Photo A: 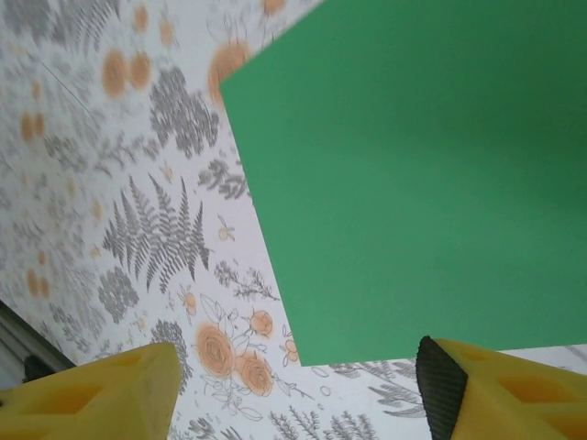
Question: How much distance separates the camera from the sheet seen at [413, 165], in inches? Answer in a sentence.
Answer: I'd estimate 6.6 inches.

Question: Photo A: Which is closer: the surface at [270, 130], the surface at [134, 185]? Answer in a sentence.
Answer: I'd say the surface at [270, 130].

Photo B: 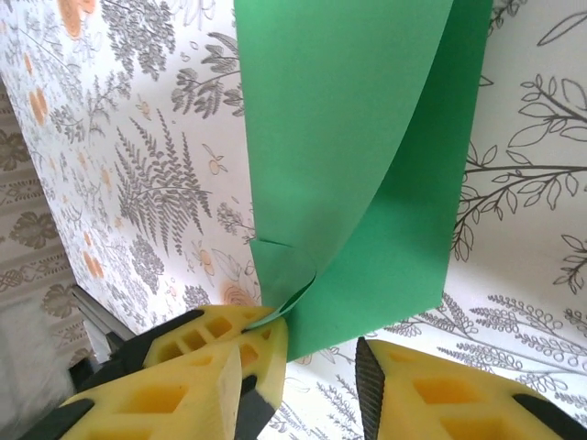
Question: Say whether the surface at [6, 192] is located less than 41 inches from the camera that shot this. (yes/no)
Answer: Yes

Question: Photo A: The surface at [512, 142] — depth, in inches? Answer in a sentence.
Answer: That's 5.7 inches.

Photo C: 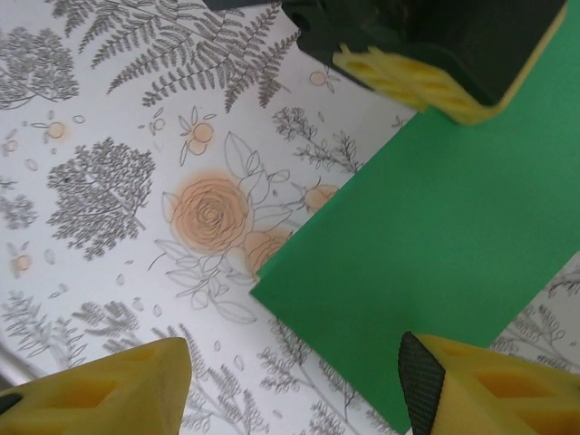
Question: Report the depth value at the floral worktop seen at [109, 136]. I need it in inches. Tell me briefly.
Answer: Estimated at 7.4 inches.

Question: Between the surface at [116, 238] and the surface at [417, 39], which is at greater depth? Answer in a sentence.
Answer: The surface at [116, 238] is the more distant one.

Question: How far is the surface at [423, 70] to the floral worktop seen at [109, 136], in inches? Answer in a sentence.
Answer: I'd say 6.5 inches.

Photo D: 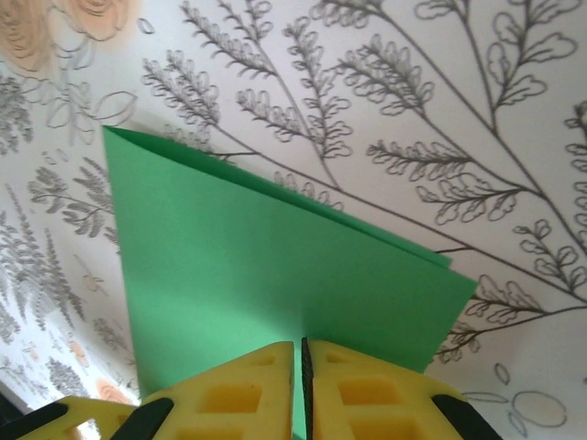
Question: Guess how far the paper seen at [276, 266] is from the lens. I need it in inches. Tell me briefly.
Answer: 3.5 inches from the camera.

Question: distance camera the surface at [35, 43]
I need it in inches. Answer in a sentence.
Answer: The depth is 4.2 inches.

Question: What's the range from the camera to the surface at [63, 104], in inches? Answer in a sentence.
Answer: The camera is 4.4 inches from the surface at [63, 104].

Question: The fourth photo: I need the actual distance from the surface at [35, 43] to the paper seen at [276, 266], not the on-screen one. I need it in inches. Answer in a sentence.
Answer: I get 3.9 inches.

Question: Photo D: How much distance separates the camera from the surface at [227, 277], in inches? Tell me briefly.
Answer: Roughly 3.9 inches from the viewpoint.

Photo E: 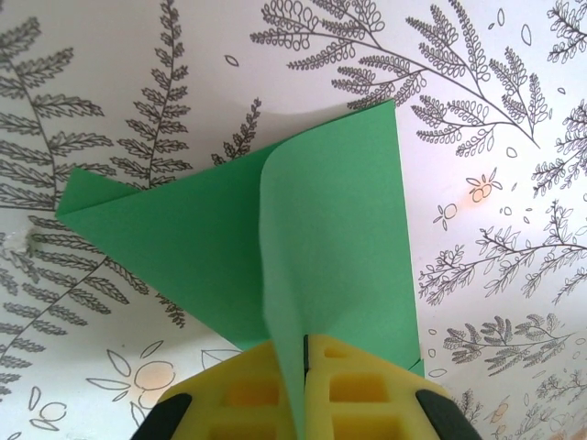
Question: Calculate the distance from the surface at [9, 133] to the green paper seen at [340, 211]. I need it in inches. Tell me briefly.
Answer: ~3.0 inches

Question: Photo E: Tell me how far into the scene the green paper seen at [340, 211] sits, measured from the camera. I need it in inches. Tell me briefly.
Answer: Close to 4.0 inches.

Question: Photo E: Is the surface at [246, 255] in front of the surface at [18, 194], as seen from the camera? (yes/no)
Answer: No

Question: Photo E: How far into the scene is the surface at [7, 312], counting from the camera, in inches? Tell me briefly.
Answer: Roughly 3.0 inches from the viewpoint.

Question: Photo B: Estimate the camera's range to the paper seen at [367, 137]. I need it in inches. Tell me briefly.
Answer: Depth: 4.5 inches.

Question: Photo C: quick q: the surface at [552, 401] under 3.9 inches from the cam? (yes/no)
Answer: Yes

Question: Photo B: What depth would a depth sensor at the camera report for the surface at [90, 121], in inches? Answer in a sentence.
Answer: That's 11.8 inches.

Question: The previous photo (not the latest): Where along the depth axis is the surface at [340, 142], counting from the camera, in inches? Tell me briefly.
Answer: Around 2.8 inches.

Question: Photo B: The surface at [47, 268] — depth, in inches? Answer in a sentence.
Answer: That's 25.5 inches.

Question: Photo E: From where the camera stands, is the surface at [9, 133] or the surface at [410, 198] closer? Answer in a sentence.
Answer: That's the surface at [9, 133].

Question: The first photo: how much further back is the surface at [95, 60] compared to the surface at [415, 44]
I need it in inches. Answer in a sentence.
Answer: Depth difference is 6.6 inches.

